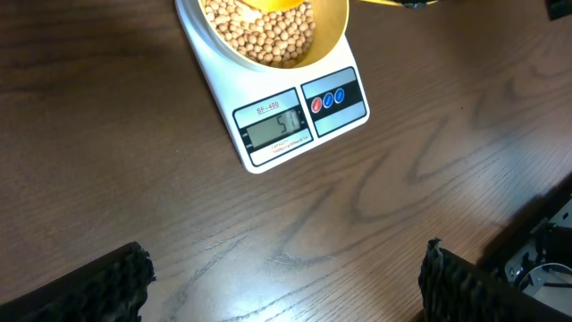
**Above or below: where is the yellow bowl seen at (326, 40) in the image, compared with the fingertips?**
The yellow bowl seen at (326, 40) appears above the fingertips in the image.

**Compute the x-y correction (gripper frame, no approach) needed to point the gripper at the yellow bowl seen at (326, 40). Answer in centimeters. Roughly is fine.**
Move 3 cm right and 6 cm up.

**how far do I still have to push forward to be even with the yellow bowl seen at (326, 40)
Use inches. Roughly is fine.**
Still 8 in.

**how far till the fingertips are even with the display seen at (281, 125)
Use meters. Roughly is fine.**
Something like 0.19 m.

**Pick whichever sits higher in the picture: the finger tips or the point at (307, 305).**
In the picture, the finger tips appear higher than the point at (307, 305).

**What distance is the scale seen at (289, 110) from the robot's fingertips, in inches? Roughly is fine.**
8 in, roughly.

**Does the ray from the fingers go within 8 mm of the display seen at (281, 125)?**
no

